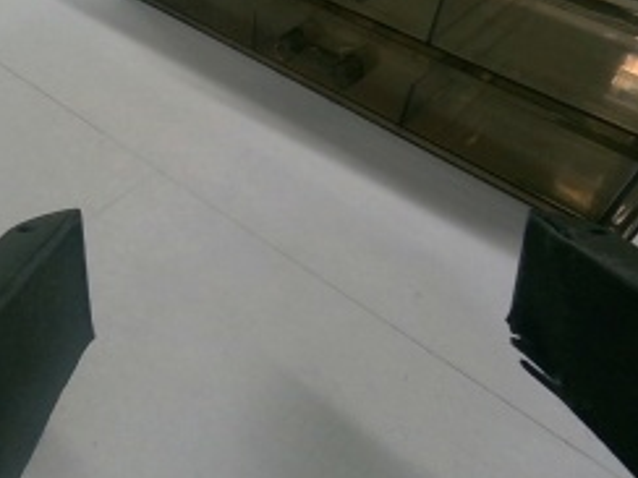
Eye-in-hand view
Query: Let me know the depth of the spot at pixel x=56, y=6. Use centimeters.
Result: The spot at pixel x=56, y=6 sits about 24.5 cm away.
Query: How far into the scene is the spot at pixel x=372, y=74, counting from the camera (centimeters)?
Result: Roughly 20.4 cm.
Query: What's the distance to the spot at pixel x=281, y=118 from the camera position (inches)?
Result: It's about 8.3 in away.
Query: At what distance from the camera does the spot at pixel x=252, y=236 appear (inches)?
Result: The camera is 6.9 in from the spot at pixel x=252, y=236.
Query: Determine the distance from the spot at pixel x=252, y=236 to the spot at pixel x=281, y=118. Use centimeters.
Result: Approximately 5.8 cm.
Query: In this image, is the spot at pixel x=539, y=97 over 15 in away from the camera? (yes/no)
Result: no
